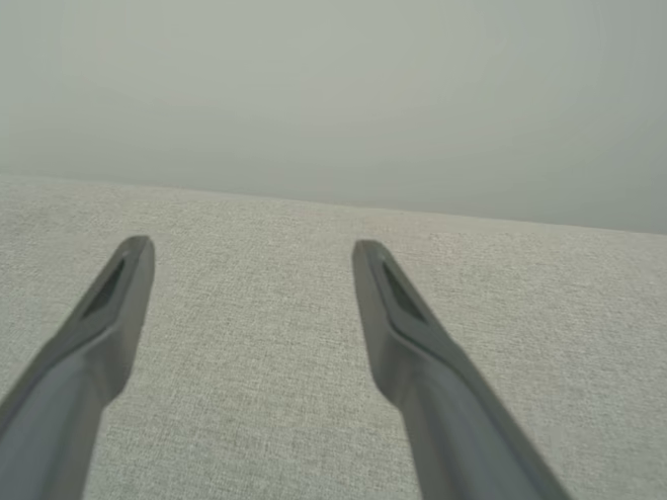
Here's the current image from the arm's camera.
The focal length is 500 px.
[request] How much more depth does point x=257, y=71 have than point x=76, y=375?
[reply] 53.3 centimetres
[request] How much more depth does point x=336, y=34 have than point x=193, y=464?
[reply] 34.1 centimetres
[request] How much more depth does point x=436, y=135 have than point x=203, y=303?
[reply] 31.3 centimetres
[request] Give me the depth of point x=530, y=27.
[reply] 54.5 centimetres
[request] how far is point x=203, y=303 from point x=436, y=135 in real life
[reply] 41.3 centimetres
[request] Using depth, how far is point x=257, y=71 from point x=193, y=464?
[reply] 49.6 centimetres
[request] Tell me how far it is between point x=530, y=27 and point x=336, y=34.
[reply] 20.2 centimetres
